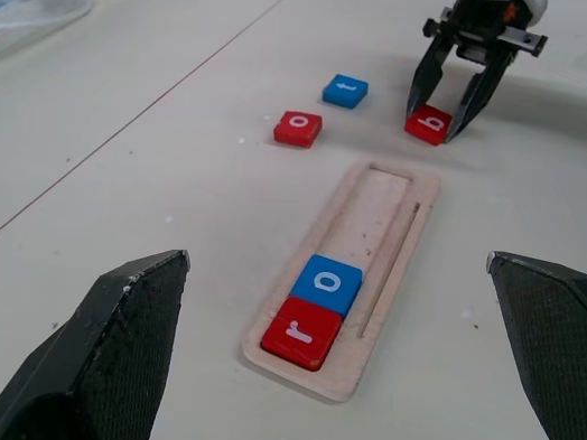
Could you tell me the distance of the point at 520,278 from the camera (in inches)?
3.45

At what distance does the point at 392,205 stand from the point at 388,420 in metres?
0.133

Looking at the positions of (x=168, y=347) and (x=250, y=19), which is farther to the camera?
(x=250, y=19)

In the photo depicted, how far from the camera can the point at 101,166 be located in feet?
1.020

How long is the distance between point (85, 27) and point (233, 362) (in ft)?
1.408

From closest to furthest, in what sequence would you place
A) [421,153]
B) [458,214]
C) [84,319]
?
1. [84,319]
2. [458,214]
3. [421,153]

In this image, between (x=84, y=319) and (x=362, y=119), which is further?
(x=362, y=119)

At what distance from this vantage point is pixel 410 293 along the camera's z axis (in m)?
0.233

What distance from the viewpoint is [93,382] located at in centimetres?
6.0

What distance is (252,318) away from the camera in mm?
224

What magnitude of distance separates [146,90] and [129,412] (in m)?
0.358

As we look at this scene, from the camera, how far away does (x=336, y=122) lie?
1.137 ft

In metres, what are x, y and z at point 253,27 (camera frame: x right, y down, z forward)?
(-0.041, -0.202, 0.468)

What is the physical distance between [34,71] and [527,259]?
45.6 centimetres

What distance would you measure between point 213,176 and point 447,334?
17.9 centimetres

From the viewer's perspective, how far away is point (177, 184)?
11.67 inches

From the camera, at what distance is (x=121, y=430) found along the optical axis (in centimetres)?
6.7

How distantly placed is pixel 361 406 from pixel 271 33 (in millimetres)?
385

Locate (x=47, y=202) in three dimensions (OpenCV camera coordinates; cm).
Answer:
(-16.0, -1.1, 28.7)

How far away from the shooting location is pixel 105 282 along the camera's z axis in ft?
0.244

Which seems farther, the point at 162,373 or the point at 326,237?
the point at 326,237

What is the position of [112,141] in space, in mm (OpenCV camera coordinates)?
(-135, -58, 332)

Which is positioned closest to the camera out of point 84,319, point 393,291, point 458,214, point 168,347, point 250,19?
point 84,319
